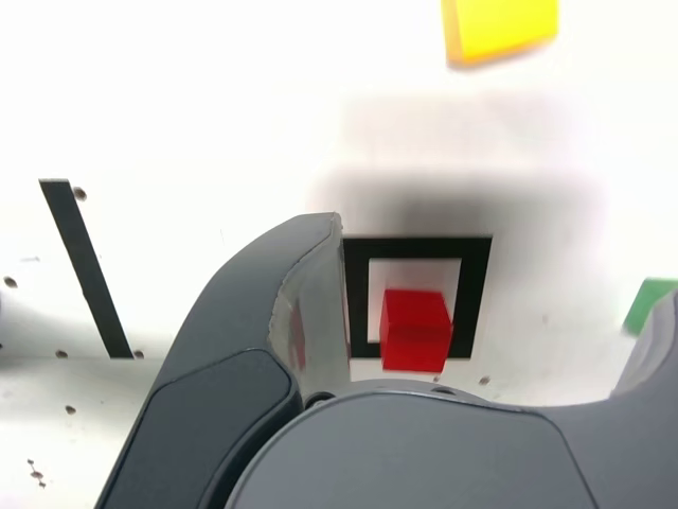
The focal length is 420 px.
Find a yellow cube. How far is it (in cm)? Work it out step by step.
Location: (483, 29)
Endpoints: (445, 32), (556, 32)
Span in the image = 556 - 445 = 111 px
Real span ≈ 4.9 cm
Distance from the camera = focal length * real span / span in the image = 420 * 4.9 / 111 = 18.5 cm
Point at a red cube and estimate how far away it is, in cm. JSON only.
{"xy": [415, 328], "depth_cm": 25.3}
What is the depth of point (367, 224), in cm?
26.7
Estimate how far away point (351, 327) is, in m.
0.307
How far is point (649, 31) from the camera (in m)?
0.209
